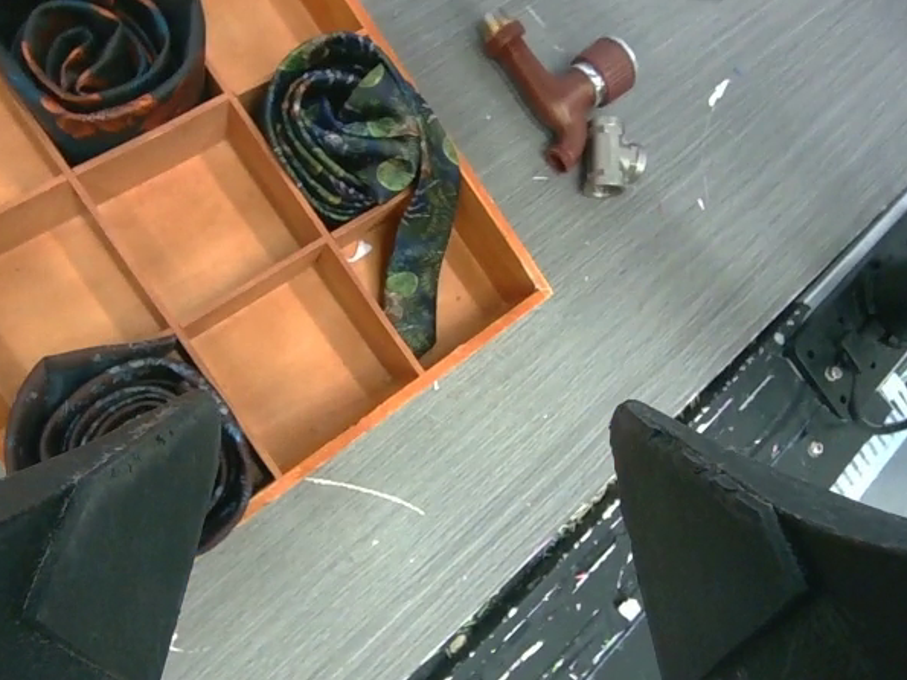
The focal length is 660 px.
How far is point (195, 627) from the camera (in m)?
0.33
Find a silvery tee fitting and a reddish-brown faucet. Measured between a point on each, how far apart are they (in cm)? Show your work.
Silvery tee fitting: pixel (618, 157), depth ≈ 41.0 cm
Reddish-brown faucet: pixel (563, 96), depth ≈ 40.4 cm
Offset across the image ≈ 5.0 cm
Depth offset = 41.0 - 40.4 = 0.6 cm
Straight-line distance = √(offset across the image² + depth offset²) = √(5.0² + 0.6²) = 5.0 cm
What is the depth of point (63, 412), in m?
0.26
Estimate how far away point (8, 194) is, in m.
0.33
